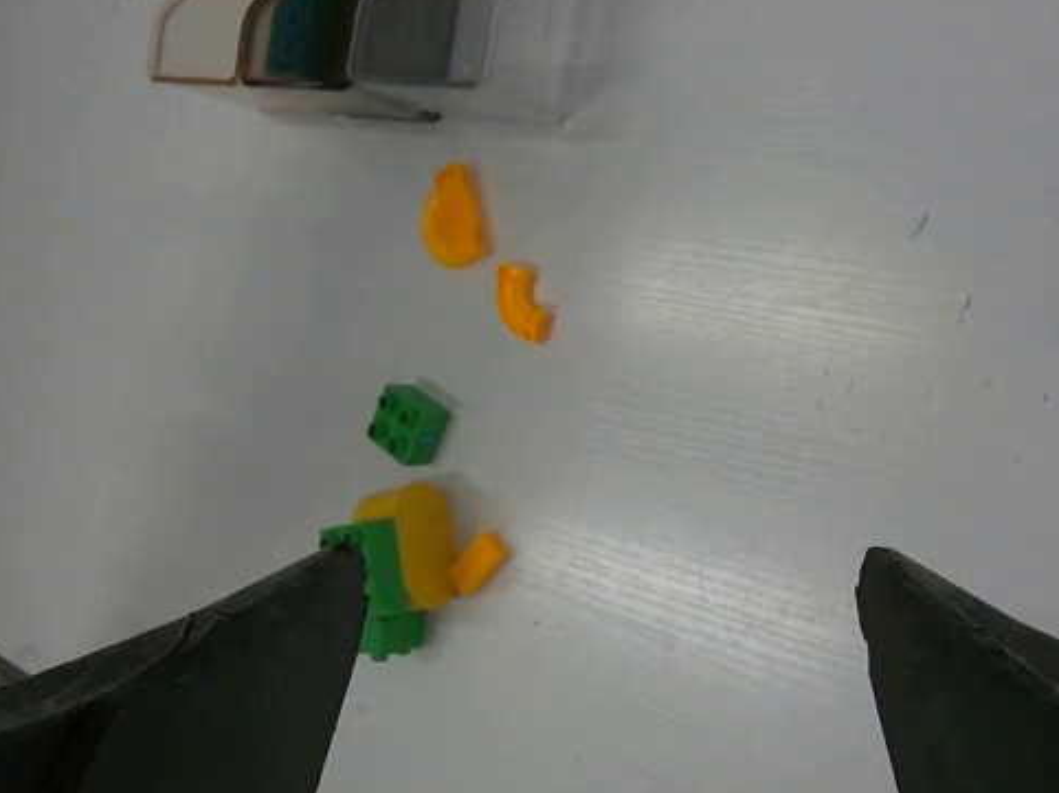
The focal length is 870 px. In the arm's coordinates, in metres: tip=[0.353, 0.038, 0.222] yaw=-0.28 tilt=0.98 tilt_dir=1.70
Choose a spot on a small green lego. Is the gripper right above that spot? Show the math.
Small green lego: pixel (409, 425)
Where the gripper would land: (910, 504)
Offset right in the image ≈ -0.239 m
Offset up in the image ≈ 0.032 m
Image right, in the arm's axes = (cos(yaw), sin(yaw)) = (cos(-0.28), sin(-0.28)) = (0.961, -0.276)
Image up, in the arm's axes = (-sin(yaw), cos(yaw)) = (0.276, 0.961)
Move = offset right × image right + offset up × image up = -0.239 × (0.961, -0.276) + 0.032 × (0.276, 0.961) = (-0.221, 0.097) m
New position = tip + move = (0.353, 0.038) + (-0.221, 0.097) = (0.132, 0.135) m
Distance to move = √((-0.221)² + 0.097²) = 0.241 m
Lined up (within 0.02 m)? 0.241 ≥ 0.02, so no
